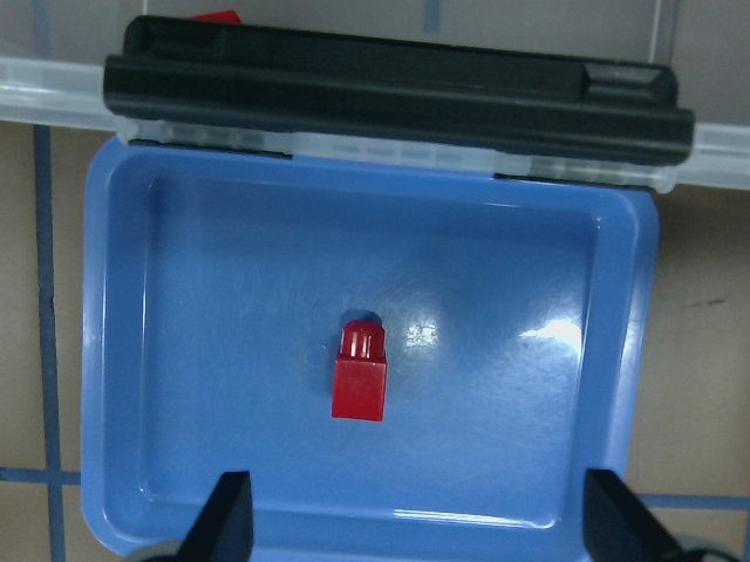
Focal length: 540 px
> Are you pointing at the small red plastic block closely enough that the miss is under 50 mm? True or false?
True
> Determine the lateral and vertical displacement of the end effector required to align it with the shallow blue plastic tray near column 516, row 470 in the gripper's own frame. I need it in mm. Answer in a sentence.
In the tool frame, pointing the fingers straight at the shallow blue plastic tray near column 516, row 470 calls for a shift of 79 mm to the right and 88 mm down.
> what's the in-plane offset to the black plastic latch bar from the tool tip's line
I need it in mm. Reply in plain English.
10 mm to the left and 116 mm up to line up with the black plastic latch bar.
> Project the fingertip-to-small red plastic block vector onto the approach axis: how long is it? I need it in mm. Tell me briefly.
157 mm ahead.
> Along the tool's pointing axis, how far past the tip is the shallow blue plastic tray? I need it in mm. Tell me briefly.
The shallow blue plastic tray: 192 mm.
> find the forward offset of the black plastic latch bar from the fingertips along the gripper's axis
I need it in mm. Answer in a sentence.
The black plastic latch bar is 17 mm ahead.
